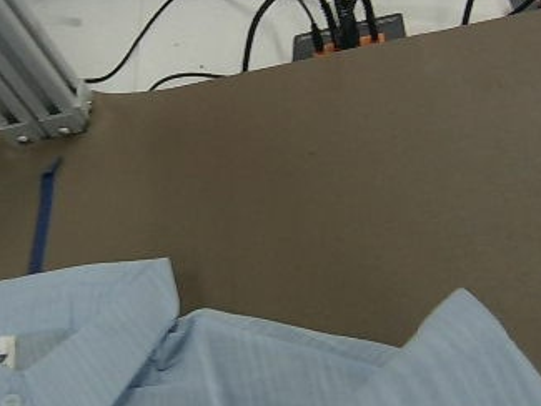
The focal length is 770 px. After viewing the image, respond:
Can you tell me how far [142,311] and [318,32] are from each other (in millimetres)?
281

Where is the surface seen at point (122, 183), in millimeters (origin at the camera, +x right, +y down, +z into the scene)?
(-98, -13, 505)

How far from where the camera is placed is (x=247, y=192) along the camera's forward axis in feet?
1.565

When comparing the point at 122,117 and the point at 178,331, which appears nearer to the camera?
the point at 178,331

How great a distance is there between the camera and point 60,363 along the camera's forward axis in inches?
17.56

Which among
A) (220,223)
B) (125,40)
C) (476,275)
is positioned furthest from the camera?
(125,40)

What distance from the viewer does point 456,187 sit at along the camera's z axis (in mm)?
442

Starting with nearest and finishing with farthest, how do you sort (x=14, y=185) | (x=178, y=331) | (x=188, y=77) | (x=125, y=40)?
(x=178, y=331) → (x=14, y=185) → (x=188, y=77) → (x=125, y=40)

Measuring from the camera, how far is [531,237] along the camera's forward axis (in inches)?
16.35

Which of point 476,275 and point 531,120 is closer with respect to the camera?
point 476,275

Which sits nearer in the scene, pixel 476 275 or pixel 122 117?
pixel 476 275

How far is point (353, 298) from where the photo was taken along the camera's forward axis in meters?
0.422

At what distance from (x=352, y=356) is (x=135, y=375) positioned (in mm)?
121

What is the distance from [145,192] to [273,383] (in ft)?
0.516

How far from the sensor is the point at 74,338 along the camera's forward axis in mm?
452

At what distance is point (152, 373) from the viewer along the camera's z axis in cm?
43.0

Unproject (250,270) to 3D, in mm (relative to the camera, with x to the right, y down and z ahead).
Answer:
(-12, 39, 448)

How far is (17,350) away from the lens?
0.460 meters

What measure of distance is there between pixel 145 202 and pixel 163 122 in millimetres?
64

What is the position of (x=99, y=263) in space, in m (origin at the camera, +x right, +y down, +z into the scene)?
(-0.107, 0.038, 0.476)

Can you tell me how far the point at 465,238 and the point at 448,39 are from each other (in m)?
0.145

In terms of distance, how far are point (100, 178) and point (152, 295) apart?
0.102m

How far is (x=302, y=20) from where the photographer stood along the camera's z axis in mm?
685
